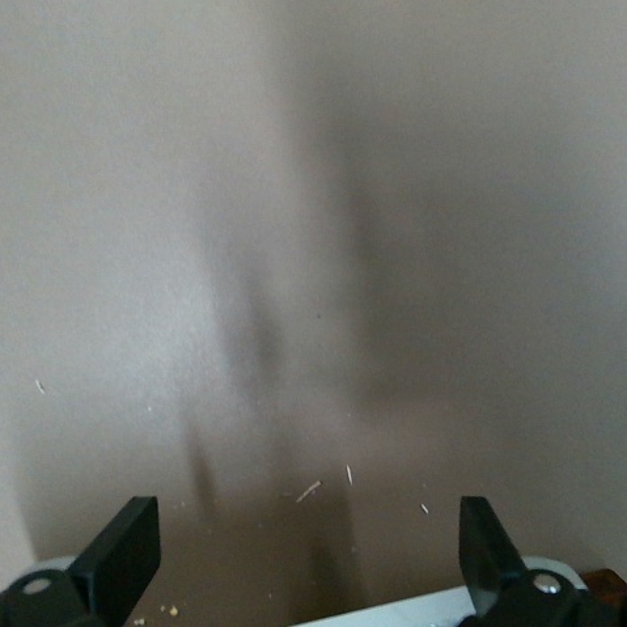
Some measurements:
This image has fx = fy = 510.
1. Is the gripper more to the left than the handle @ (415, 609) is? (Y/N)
Y
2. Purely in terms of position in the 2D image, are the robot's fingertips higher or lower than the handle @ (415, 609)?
higher
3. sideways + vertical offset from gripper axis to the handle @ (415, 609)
4.8 cm to the right, 9.1 cm down
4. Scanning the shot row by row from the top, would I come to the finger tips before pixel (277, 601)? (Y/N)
Y
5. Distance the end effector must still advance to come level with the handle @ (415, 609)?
8.1 cm
